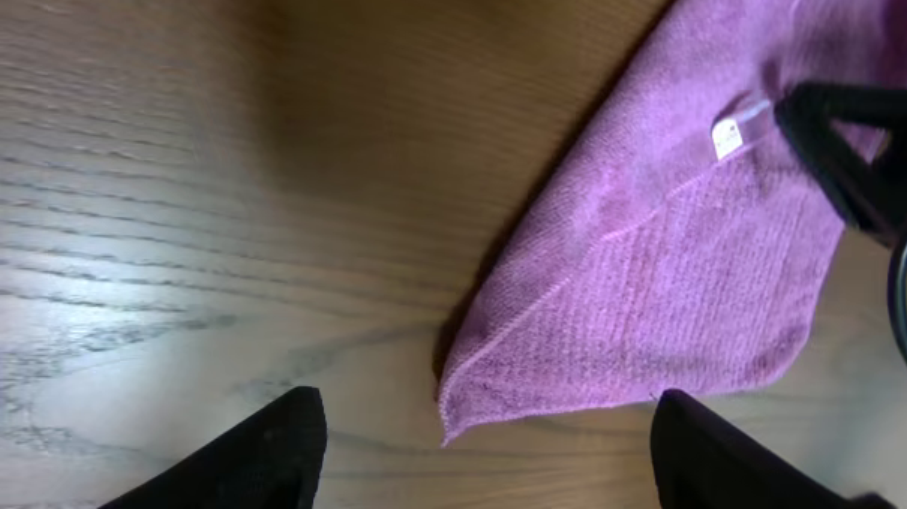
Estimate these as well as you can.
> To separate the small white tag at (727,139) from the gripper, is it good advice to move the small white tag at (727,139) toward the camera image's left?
no
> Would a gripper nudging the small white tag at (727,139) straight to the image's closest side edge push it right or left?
right
